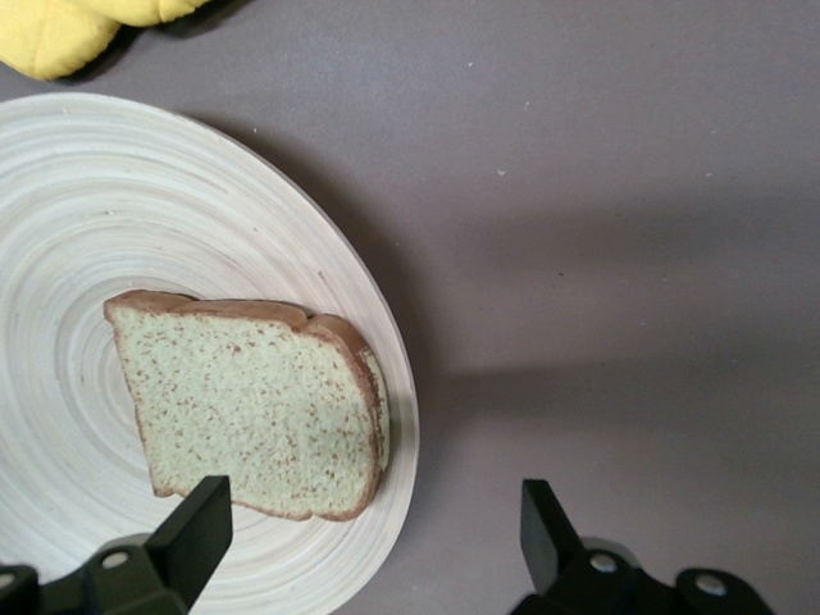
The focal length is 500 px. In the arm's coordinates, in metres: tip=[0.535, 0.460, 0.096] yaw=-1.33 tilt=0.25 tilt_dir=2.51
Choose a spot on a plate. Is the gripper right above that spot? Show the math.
Plate: at (126, 195)
Going straight down, the gripper lands at: (412, 409)
Offset right in the image ≈ -0.135 m
Offset up in the image ≈ 0.092 m
Image right, in the arm's axes = (cos(yaw), sin(yaw)) = (cos(-1.33), sin(-1.33)) = (0.238, -0.971)
Image up, in the arm's axes = (-sin(yaw), cos(yaw)) = (0.971, 0.238)
Move = offset right · image right + offset up · image up = -0.135 · (0.238, -0.971) + 0.092 · (0.971, 0.238) = (0.057, 0.153) m
Target = tip + move = (0.535, 0.460) + (0.057, 0.153) = (0.592, 0.613) m
Length of the move = √(0.057² + 0.153²) = 0.163 m
Lined up (within 0.02 m)? 0.163 ≥ 0.02, so no
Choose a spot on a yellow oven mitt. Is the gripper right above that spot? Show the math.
Yellow oven mitt: at (49, 37)
Going straight down, the gripper lands at: (412, 409)
Offset right in the image ≈ -0.168 m
Offset up in the image ≈ 0.161 m
Image right, in the arm's axes = (cos(yaw), sin(yaw)) = (cos(-1.33), sin(-1.33)) = (0.238, -0.971)
Image up, in the arm's axes = (-sin(yaw), cos(yaw)) = (0.971, 0.238)
Move = offset right · image right + offset up · image up = -0.168 · (0.238, -0.971) + 0.161 · (0.971, 0.238) = (0.116, 0.201) m
Target = tip + move = (0.535, 0.460) + (0.116, 0.201) = (0.651, 0.661) m
Length of the move = √(0.116² + 0.201²) = 0.232 m
Lined up (within 0.02 m)? 0.232 ≥ 0.02, so no
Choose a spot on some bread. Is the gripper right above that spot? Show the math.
Bread: at (260, 393)
Going straight down, the gripper lands at: (412, 409)
Offset right in the image ≈ -0.070 m
Offset up in the image ≈ 0.004 m
Image right, in the arm's axes = (cos(yaw), sin(yaw)) = (cos(-1.33), sin(-1.33)) = (0.238, -0.971)
Image up, in the arm's axes = (-sin(yaw), cos(yaw)) = (0.971, 0.238)
Move = offset right · image right + offset up · image up = -0.070 · (0.238, -0.971) + 0.004 · (0.971, 0.238) = (-0.013, 0.069) m
Target = tip + move = (0.535, 0.460) + (-0.013, 0.069) = (0.522, 0.529) m
Length of the move = √((-0.013)² + 0.069²) = 0.070 m
Lined up (within 0.02 m)? 0.070 ≥ 0.02, so no
